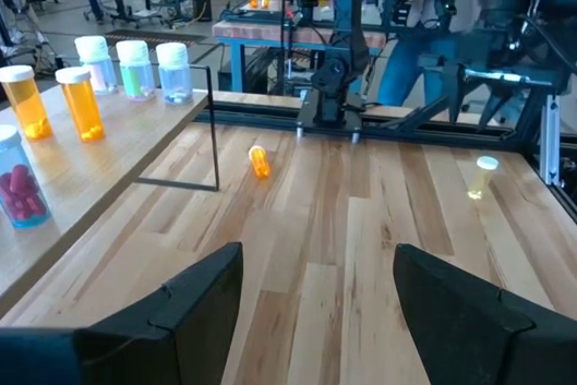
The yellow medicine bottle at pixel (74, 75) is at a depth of 30.1cm.
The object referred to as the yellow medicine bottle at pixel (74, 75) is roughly 6.5cm long.
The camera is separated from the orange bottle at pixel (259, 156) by 57.9cm.
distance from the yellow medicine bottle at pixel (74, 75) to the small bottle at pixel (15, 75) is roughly 5.0cm
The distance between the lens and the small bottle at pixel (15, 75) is 30.0cm.
